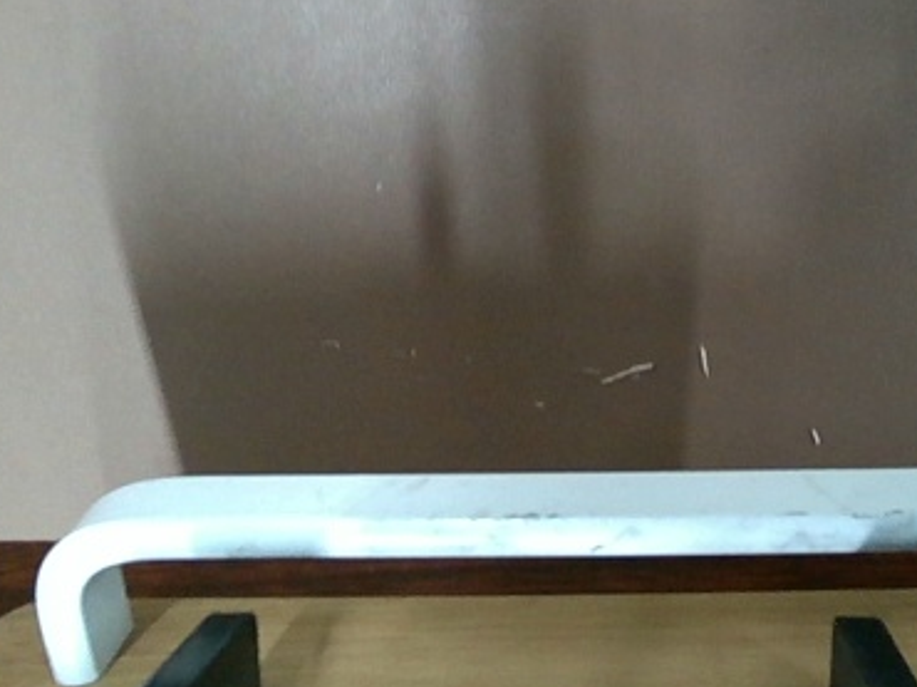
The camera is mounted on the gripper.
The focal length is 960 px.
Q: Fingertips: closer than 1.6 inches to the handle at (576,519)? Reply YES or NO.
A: YES.
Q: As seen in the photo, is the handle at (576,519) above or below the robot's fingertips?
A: Above.
